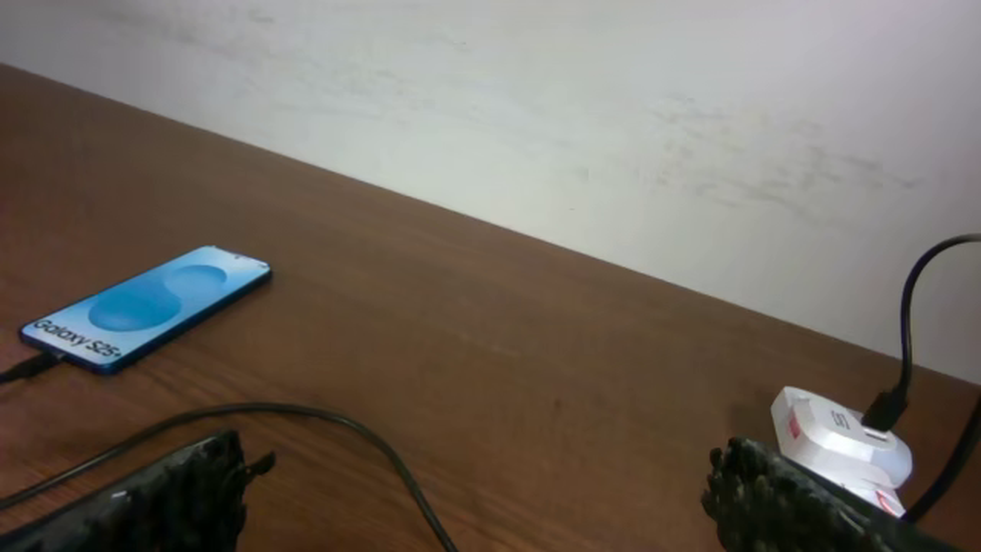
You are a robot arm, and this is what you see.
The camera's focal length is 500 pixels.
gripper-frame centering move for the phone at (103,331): 10.1 inches left and 3.9 inches down
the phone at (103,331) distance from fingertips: 13.6 inches
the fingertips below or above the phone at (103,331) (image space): below
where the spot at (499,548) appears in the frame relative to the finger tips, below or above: below
